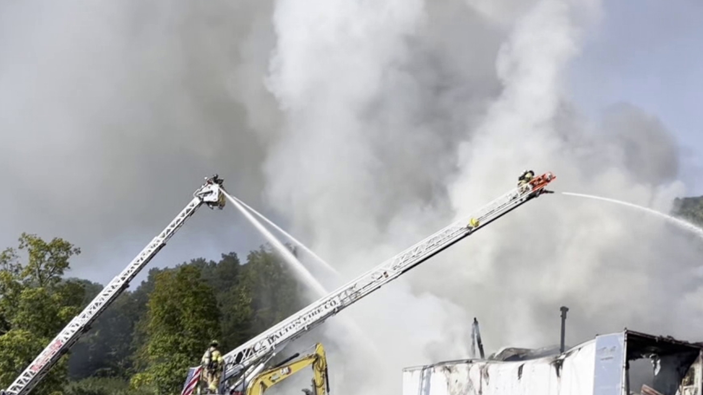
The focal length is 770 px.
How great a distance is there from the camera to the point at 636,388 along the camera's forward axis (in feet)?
70.6

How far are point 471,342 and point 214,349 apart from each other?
41.7 feet

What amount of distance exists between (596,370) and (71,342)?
22.8 metres

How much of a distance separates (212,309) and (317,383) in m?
24.7

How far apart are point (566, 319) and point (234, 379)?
2057cm

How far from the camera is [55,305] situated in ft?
142

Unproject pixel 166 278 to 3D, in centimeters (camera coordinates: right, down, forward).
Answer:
(-1295, 570, 5427)

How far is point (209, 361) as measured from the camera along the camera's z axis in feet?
73.8

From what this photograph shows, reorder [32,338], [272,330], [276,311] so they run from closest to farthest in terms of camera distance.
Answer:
1. [272,330]
2. [32,338]
3. [276,311]

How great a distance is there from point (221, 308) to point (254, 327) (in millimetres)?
3703

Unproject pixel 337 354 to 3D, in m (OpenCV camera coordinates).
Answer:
(-0.71, 7.80, 38.28)

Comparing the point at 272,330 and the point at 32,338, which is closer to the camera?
the point at 272,330

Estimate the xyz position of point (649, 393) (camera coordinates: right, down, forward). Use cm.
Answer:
(755, 496, 1945)

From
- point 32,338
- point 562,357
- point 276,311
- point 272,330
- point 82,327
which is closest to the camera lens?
point 562,357

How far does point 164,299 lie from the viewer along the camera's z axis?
50270mm

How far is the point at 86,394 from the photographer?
60.1 meters

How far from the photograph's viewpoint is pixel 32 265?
148 feet

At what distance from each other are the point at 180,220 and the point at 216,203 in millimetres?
1770

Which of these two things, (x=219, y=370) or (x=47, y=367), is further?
(x=47, y=367)

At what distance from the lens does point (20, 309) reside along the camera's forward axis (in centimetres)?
4335

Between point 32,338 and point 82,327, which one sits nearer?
point 82,327

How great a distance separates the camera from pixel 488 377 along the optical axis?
72.8 ft

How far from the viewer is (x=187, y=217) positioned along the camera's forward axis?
3025cm
